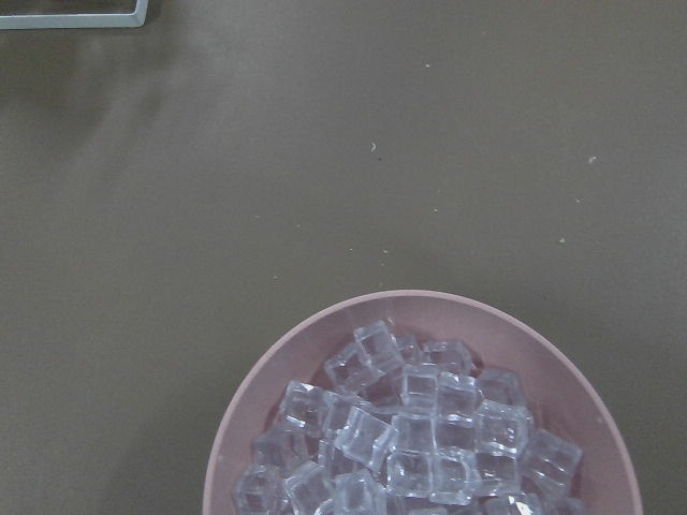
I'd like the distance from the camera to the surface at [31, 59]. 41.6 centimetres
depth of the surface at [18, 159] 38.9 centimetres
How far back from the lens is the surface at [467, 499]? 25.5 centimetres
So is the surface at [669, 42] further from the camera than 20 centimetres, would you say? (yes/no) Yes
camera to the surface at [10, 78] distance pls 41.1 centimetres
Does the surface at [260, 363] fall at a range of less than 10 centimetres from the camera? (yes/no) No
